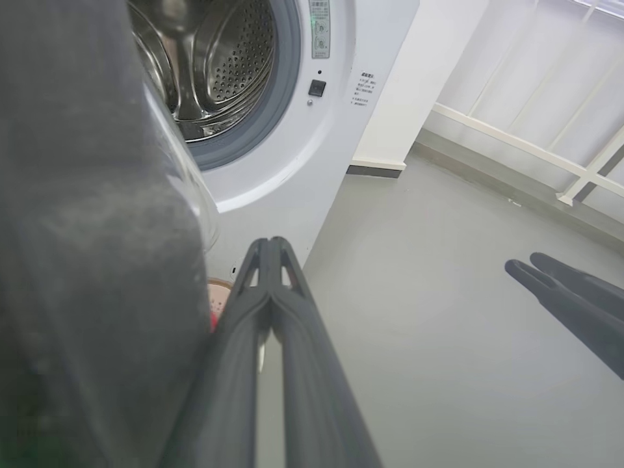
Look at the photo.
Query: What's the z-distance of the steel drum at pixel (215, 71) from the camera in centimetres? Return JSON.
Result: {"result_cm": 74.5}
Query: I want to know how far the floor at pixel (424, 259) is from the camera. Use centimetres. Return JSON.
Result: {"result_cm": 106.1}
Query: Tell me which of the spot at pixel (569, 34) and the spot at pixel (162, 51) is more distant from the lens. Return JSON.
Result: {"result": "spot at pixel (569, 34)"}
Query: How much extra depth does the spot at pixel (461, 229) have over the spot at pixel (286, 162) in centimetres? Return JSON.
Result: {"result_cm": 76.2}
Query: distance from the steel drum at pixel (215, 71) to the spot at pixel (461, 229) in centimetres? Return JSON.
Result: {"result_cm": 105.1}
Query: hey which is further back, the spot at pixel (339, 226) or the spot at pixel (593, 103)
Return JSON.
Result: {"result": "spot at pixel (593, 103)"}
Query: What's the range from the camera to the spot at pixel (480, 245) in centimetres? Return JSON.
Result: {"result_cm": 124.4}
